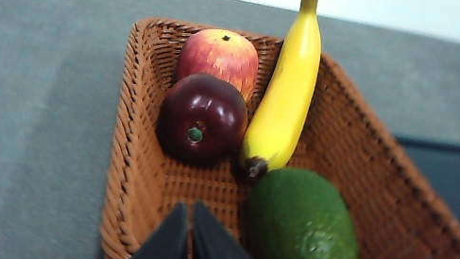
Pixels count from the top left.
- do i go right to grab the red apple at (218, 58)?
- Yes.
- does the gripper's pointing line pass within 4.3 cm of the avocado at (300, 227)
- No.
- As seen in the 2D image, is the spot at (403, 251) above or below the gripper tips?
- Below.
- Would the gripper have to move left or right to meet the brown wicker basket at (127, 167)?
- Left.
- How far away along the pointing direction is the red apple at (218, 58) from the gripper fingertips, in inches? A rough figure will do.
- Roughly 9 in.
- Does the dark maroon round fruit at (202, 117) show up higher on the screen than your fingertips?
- Yes.
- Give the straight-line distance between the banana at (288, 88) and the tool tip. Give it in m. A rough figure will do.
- Roughly 0.25 m.
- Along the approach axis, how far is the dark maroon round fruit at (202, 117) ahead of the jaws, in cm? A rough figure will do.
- Roughly 17 cm.
